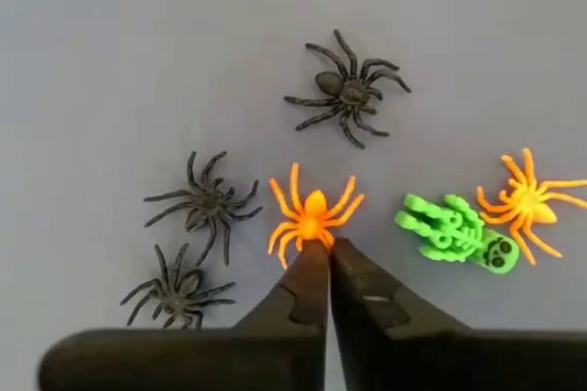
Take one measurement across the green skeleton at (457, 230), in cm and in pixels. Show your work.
Physical span ~ 3.4 cm
Endpoints: (395, 217), (514, 242)
Apparent span = sqrt((514 - 395)**2 + (242 - 217)**2) = 122 px
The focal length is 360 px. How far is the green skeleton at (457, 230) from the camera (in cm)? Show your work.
Distance from the camera = focal length * physical span / apparent span = 360 * 3.4 / 122 = 10.0 cm
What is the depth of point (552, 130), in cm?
10.1
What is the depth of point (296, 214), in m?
0.10
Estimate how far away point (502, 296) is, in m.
0.11
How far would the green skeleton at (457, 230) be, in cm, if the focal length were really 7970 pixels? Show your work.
Distance from the camera = focal length * physical span / apparent span = 7970 * 3.4 / 122 = 222.1 cm
